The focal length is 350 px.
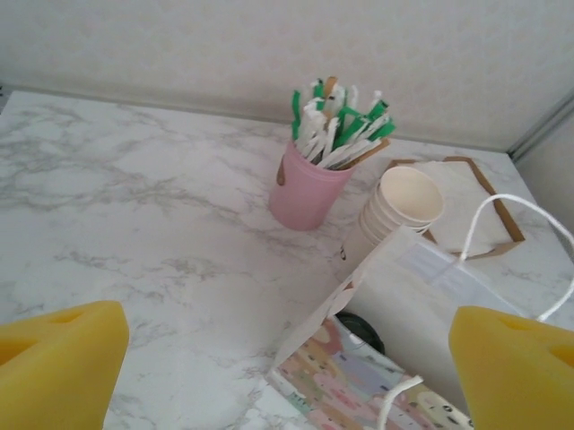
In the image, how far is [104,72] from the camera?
637 millimetres

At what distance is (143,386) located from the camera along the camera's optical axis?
41.7 cm

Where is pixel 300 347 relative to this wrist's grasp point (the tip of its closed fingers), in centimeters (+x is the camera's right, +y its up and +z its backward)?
(1.2, -8.9, -21.6)

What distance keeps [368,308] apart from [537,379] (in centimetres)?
35.4

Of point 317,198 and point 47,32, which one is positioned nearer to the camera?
point 317,198

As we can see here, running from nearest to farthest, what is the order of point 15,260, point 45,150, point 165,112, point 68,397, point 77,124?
point 68,397 → point 15,260 → point 45,150 → point 77,124 → point 165,112

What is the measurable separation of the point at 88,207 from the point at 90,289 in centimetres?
13.5

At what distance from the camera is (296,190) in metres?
0.528

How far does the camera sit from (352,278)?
28.1 centimetres

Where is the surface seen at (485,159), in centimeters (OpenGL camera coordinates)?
(49.8, 13.5, -86.2)

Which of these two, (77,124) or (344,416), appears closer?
(344,416)

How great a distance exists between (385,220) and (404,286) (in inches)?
4.54

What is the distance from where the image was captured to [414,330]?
0.382 metres

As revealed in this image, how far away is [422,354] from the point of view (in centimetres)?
39.6

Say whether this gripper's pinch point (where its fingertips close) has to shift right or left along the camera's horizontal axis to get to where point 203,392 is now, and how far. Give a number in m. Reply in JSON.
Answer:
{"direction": "left", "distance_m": 0.102}

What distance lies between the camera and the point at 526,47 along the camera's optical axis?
2.214 feet

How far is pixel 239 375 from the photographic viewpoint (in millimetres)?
450

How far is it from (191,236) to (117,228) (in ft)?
0.354

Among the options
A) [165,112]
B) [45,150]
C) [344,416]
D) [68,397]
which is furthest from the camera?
[165,112]

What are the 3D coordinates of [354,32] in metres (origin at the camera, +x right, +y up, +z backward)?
(0.123, 0.321, -0.614)

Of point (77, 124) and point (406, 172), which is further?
point (77, 124)

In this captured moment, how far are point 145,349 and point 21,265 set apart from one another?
20.3 centimetres

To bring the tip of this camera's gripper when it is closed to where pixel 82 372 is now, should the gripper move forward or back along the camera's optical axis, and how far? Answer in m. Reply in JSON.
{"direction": "back", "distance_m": 0.019}

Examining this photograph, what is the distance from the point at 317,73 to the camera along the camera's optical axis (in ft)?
2.228

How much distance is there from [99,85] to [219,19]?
0.884 feet

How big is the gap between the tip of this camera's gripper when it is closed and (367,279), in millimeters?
296

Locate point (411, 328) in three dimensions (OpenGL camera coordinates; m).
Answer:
(0.139, -0.125, -0.383)
